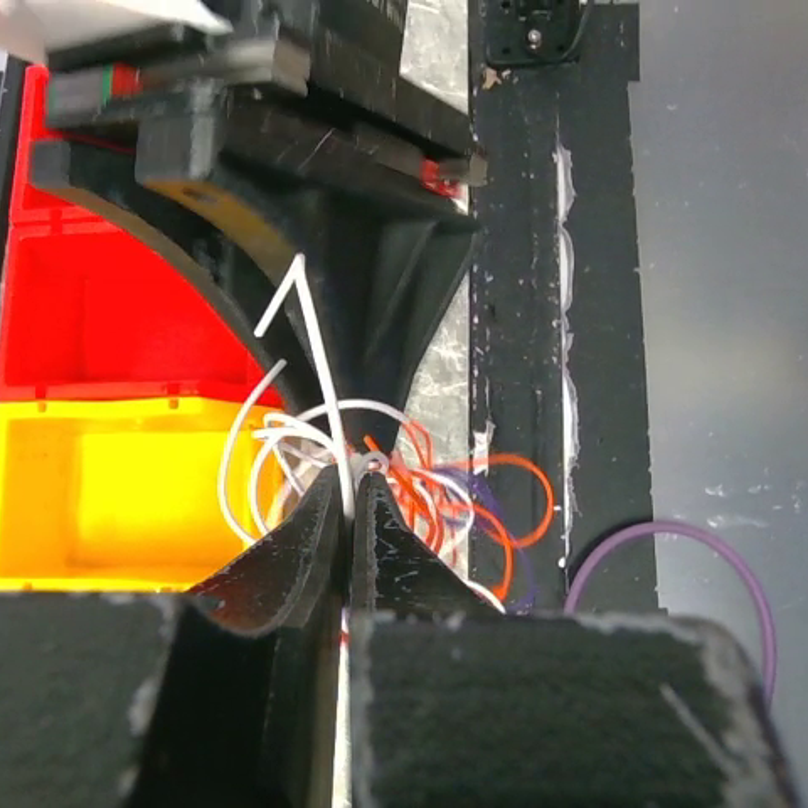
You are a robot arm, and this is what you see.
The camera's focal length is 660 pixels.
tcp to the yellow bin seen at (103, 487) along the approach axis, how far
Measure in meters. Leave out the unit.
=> 0.179
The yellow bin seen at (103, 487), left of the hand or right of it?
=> left
